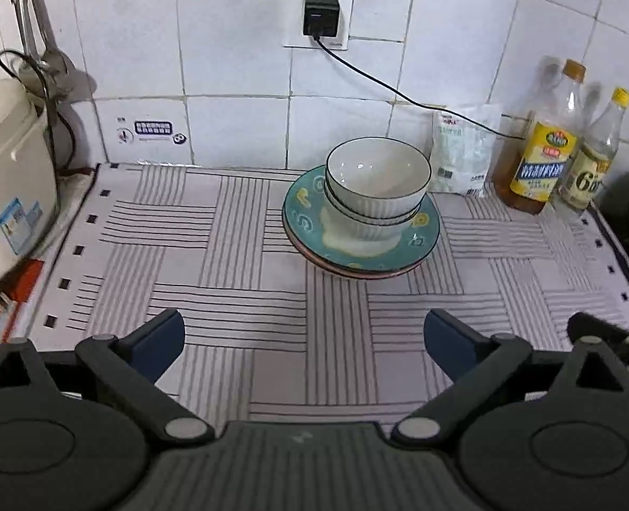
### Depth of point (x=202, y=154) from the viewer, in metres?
0.586 metres

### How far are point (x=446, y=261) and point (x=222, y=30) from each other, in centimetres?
42.1 centimetres

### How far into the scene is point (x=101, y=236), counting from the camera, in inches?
19.0 inches

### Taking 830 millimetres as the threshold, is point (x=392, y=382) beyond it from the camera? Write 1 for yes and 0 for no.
0

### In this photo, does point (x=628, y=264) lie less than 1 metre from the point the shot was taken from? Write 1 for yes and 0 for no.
1

